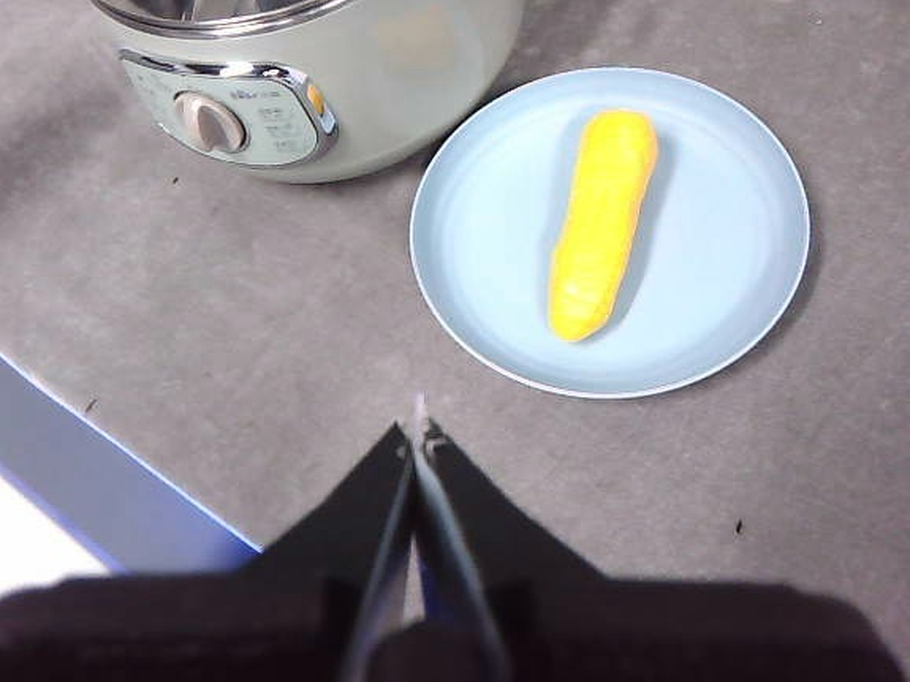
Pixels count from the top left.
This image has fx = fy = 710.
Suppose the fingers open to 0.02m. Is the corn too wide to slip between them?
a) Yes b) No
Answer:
a
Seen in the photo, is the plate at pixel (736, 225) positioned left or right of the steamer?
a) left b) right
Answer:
b
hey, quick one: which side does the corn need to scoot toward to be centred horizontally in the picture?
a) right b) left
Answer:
b
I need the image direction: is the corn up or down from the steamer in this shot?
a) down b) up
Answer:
a
